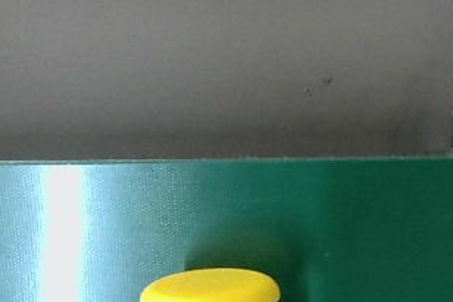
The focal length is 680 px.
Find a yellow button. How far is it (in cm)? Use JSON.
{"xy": [202, 299], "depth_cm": 18.9}
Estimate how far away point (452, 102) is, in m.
0.272
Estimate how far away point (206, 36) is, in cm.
27.9
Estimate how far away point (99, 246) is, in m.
0.217
